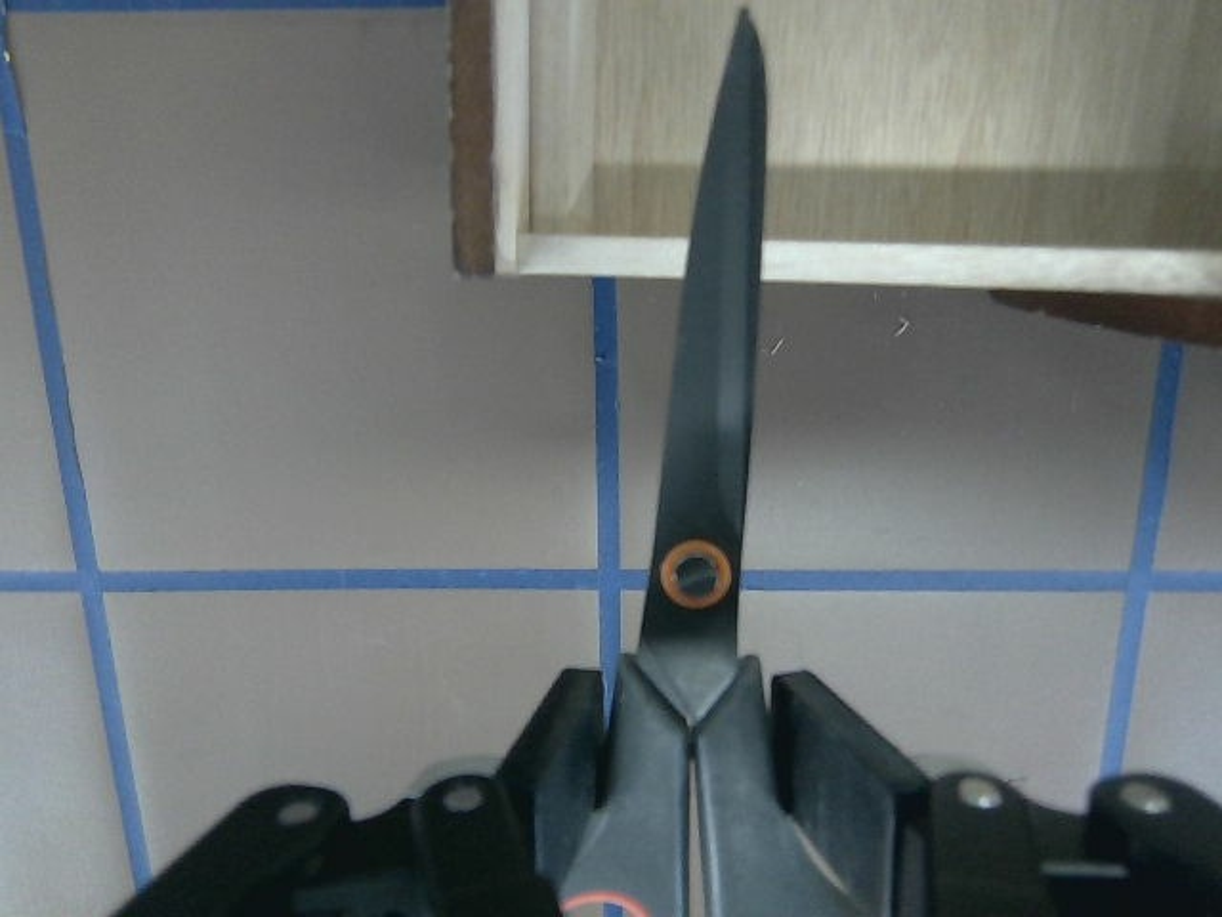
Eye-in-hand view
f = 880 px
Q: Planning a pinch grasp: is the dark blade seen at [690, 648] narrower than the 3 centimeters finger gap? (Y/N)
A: Y.
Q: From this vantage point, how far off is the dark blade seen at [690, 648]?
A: About 14 centimeters.
